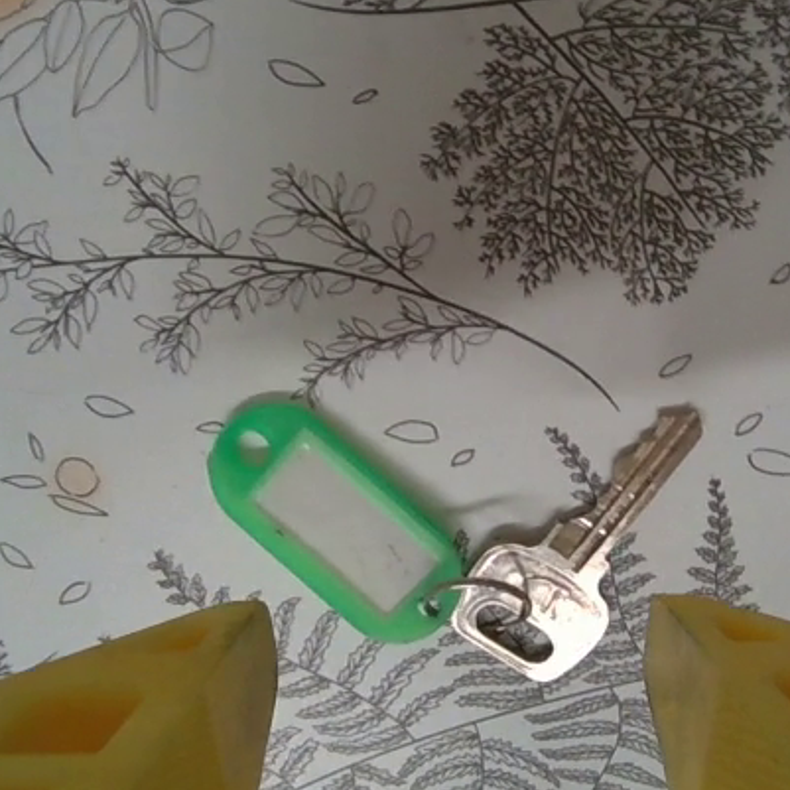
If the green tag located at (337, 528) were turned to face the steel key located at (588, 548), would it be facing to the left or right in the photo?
right
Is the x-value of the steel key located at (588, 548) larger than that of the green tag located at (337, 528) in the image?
yes
